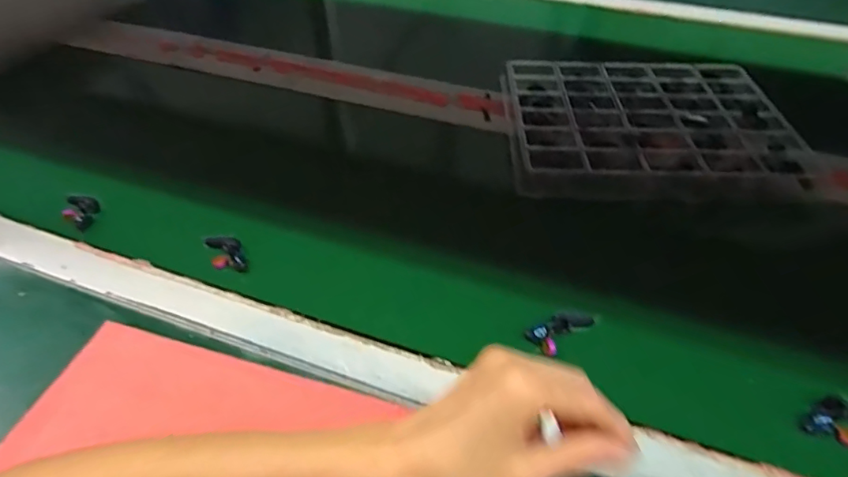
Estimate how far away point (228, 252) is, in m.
0.47
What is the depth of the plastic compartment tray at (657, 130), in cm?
58.3
